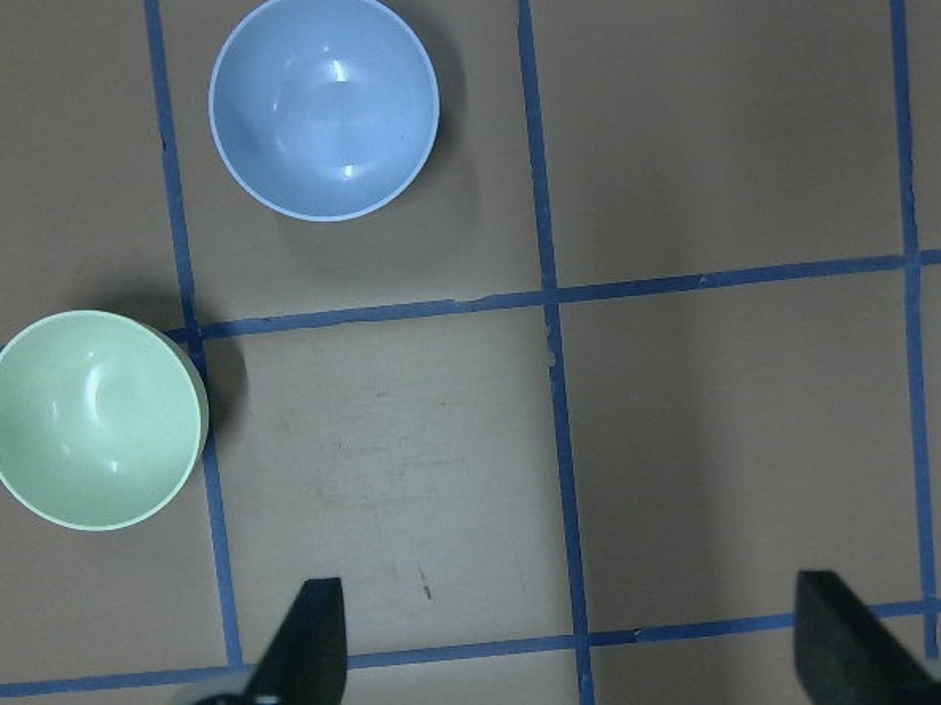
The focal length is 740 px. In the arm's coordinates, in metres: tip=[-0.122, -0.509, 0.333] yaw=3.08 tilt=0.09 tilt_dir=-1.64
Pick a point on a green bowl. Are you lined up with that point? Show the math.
Green bowl: at (101, 411)
Spot straight below the gripper: (530, 400)
Gap right in the image ≈ -0.289 m
Gap up in the image ≈ 0.000 m
Image right, in the arm's axes = (cos(yaw), sin(yaw)) = (cos(3.08), sin(3.08)) = (-0.998, 0.062)
Image up, in the arm's axes = (-sin(yaw), cos(yaw)) = (-0.062, -0.998)
Move = gap right × image right + gap up × image up = -0.289 × (-0.998, 0.062) + 0.000 × (-0.062, -0.998) = (0.288, -0.018) m
Goal = tip + move = (-0.122, -0.509) + (0.288, -0.018) = (0.166, -0.527) m
Distance to move = √(0.288² + (-0.018)²) = 0.289 m
Lined up (within 0.02 m)? 0.289 ≥ 0.02, so no
